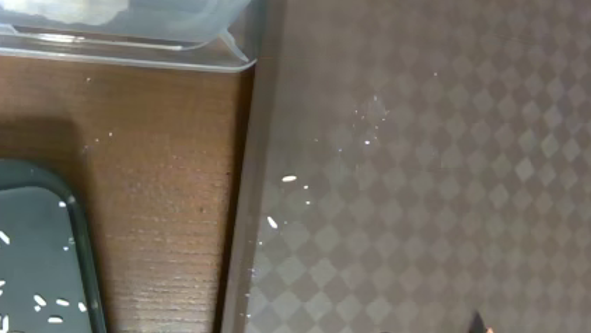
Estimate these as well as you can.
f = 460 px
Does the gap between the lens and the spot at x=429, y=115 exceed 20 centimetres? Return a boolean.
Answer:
True
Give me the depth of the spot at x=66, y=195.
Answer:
About 19.2 centimetres
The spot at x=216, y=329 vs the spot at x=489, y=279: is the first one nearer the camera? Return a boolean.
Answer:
True
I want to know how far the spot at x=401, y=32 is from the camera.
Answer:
About 25.9 centimetres
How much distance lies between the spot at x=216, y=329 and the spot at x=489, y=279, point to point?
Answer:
About 16.4 centimetres
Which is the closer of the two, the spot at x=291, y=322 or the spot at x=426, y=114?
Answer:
The spot at x=291, y=322
